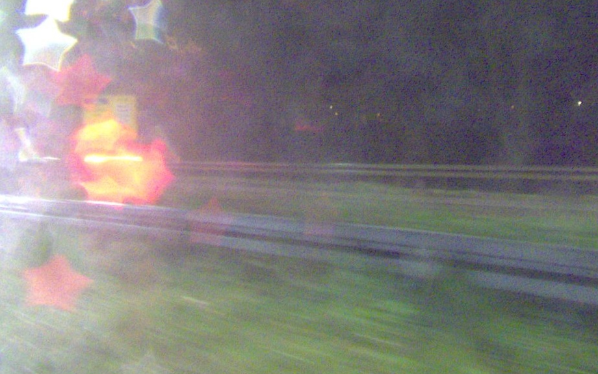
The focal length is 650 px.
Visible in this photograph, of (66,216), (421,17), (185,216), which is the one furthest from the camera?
(421,17)

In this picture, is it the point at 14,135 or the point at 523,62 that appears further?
the point at 14,135

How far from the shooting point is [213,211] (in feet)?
18.1

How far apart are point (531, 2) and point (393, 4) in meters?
15.1

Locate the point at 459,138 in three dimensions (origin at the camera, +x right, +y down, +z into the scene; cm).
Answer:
(527, -154, 2088)

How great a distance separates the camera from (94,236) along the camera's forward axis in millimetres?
6985

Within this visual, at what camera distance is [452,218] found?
4.66 m

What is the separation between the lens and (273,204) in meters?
5.23

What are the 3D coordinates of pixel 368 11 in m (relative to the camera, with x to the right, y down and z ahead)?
(0.26, -0.64, 2.40)

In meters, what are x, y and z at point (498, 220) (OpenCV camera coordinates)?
(1.23, 0.20, 3.91)

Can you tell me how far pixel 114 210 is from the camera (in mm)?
6797

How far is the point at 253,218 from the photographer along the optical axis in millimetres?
5159

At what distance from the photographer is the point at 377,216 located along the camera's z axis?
4.39 metres

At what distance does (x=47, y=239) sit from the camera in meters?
7.64

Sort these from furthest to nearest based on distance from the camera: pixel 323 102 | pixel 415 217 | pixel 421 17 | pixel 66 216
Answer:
pixel 323 102 > pixel 421 17 > pixel 66 216 > pixel 415 217

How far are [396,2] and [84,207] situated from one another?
5530 mm

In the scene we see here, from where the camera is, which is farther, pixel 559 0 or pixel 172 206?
pixel 559 0

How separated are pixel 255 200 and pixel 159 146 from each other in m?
28.0

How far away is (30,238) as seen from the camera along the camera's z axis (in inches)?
315

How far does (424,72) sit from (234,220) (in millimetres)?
16757

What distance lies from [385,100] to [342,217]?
20828mm

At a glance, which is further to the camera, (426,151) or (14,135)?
(14,135)

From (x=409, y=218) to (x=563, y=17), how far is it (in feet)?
44.8
